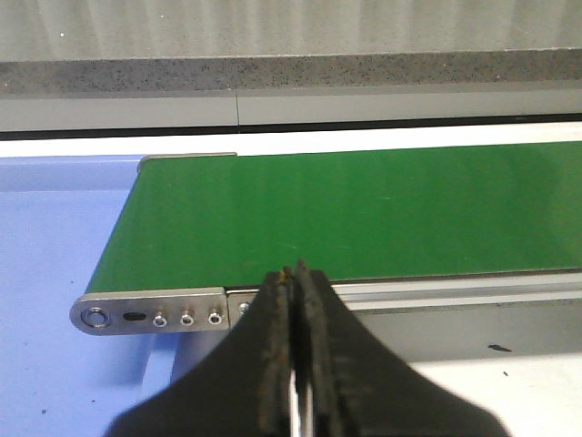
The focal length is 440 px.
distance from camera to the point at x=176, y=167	35.1 centimeters
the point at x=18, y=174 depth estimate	43.8 centimeters
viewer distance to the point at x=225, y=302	23.9 centimeters
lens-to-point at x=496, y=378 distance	27.5 centimeters
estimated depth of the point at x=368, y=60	51.3 centimeters
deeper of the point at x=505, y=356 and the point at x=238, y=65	the point at x=238, y=65
